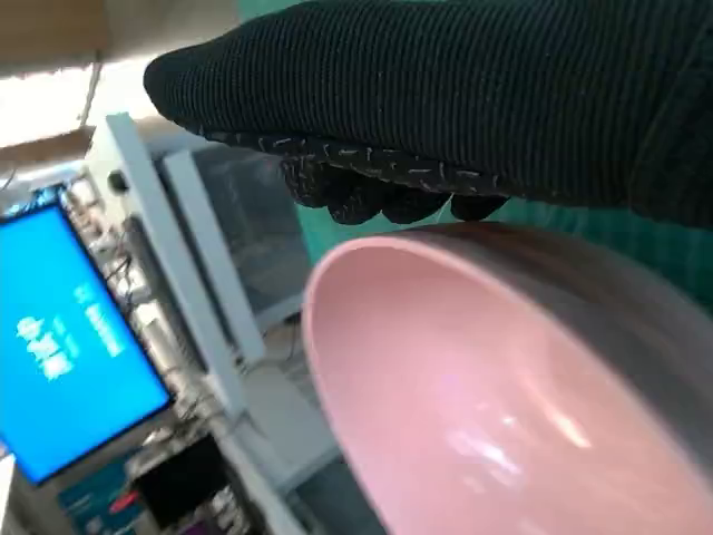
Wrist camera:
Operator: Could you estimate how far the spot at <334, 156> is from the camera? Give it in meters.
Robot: Around 0.076 m
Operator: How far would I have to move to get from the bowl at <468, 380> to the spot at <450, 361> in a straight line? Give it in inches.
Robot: Around 0.4 in
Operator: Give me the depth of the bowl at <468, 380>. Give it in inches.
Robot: Around 7.0 in
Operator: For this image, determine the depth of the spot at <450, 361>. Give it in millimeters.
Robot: Around 175 mm
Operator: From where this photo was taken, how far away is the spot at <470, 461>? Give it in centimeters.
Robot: Around 18.0 cm
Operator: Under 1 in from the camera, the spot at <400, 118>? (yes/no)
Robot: No
